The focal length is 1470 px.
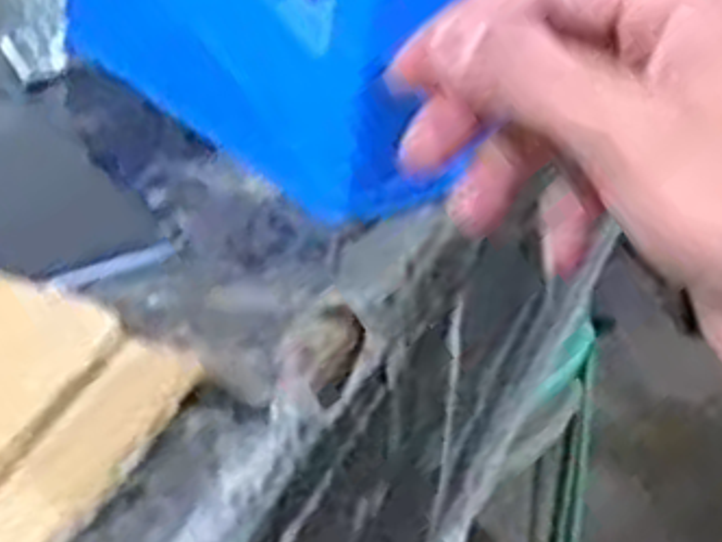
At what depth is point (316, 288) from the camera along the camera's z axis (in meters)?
0.485

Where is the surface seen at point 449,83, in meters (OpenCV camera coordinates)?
(0.023, -0.048, 0.378)

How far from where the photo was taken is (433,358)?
1.858 ft

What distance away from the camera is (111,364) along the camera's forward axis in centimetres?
43.0

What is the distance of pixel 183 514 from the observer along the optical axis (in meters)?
0.390

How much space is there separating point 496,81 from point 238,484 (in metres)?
0.131

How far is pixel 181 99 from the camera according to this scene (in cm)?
58.6

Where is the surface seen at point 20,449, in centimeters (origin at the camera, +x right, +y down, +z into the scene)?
(-8.8, 4.7, 39.9)

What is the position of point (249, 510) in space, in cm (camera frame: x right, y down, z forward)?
(-3.0, 6.6, 40.9)

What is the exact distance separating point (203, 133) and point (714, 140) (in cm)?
28.3

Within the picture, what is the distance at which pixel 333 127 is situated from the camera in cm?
51.6

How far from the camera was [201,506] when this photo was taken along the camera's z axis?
394mm

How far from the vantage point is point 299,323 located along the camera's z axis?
47.1cm

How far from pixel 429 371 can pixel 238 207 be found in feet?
0.320

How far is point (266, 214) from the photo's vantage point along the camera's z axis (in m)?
0.531
